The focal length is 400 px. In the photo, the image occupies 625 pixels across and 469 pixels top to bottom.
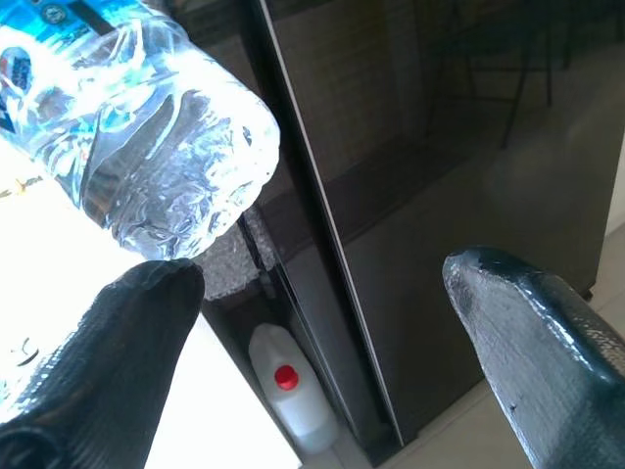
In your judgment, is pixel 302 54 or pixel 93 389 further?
pixel 302 54

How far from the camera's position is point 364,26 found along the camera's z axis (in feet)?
1.102

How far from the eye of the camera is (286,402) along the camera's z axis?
0.695 meters

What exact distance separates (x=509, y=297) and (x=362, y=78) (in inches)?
12.60

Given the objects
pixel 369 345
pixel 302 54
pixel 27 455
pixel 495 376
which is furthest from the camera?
pixel 369 345

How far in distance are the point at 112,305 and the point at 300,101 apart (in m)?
0.298

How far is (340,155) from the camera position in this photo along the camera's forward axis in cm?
38.1

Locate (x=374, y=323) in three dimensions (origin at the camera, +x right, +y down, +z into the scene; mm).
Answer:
(84, 120, 536)

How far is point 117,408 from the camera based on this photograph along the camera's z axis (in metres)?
0.063

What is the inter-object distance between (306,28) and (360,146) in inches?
4.65

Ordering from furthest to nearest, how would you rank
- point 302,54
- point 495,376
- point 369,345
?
point 369,345
point 302,54
point 495,376

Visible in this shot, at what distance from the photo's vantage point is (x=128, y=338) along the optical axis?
67 millimetres

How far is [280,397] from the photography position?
0.689 m

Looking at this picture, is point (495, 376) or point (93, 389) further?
point (495, 376)

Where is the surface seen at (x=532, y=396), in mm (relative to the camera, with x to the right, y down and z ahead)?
(39, 29, 70)

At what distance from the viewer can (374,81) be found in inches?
14.25

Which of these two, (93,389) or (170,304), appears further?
(170,304)

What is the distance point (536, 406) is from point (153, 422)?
7.0 cm

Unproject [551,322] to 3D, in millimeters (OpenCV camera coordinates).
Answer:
(39, 14, 64)

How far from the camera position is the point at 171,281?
86 mm

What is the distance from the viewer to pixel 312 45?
1.058 feet

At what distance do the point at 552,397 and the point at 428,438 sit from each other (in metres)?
0.833
